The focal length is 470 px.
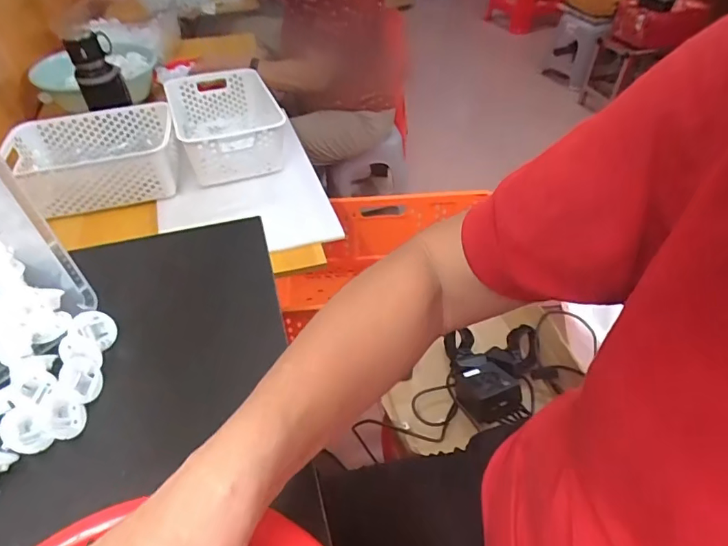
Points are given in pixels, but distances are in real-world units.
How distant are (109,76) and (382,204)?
27.99 inches

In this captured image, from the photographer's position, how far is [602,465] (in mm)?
265

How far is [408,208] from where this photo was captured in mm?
1320

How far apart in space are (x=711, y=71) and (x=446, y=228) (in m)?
0.160

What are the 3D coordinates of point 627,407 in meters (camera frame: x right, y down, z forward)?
(0.134, 0.068, 0.243)

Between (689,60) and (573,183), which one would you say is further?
(573,183)

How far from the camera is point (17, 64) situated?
120.7 centimetres

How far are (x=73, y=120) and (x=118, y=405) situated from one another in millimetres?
831

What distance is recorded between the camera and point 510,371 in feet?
2.538

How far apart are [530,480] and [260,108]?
1036 millimetres

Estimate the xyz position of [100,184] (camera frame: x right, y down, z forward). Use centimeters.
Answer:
(-49.0, -16.5, 87.1)

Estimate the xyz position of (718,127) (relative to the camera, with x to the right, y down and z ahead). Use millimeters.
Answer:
(136, -56, 182)

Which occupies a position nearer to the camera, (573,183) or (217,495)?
(217,495)

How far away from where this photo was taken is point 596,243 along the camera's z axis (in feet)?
0.759

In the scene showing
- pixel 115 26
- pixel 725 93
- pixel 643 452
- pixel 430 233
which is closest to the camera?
pixel 725 93

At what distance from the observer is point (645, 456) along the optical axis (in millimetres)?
238

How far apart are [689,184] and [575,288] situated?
0.251ft

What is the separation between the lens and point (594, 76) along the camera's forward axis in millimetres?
2512

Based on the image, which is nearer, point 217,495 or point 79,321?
point 217,495

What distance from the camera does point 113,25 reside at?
56.22 inches

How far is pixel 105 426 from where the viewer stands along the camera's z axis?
0.338 m

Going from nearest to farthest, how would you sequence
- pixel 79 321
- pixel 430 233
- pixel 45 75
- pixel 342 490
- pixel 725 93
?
pixel 725 93 < pixel 430 233 < pixel 79 321 < pixel 342 490 < pixel 45 75

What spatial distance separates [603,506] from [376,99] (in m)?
1.304
